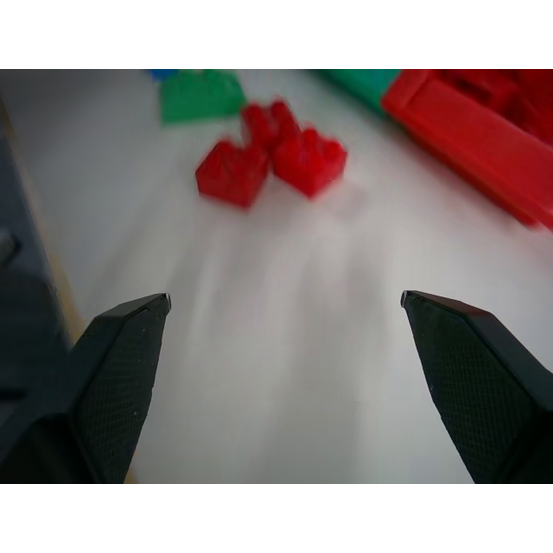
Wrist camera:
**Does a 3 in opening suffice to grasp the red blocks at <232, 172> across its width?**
yes

